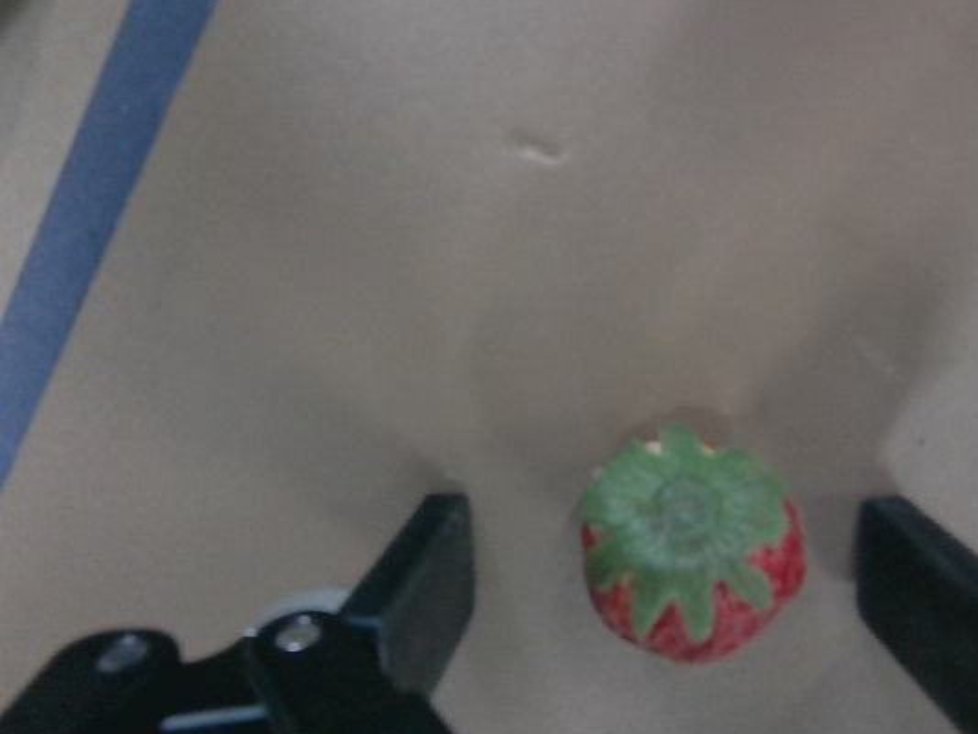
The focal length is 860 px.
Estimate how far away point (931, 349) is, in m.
0.127
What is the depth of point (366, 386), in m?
0.132
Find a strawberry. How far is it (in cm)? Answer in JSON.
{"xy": [690, 534], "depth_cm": 12.4}
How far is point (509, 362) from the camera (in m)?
0.130
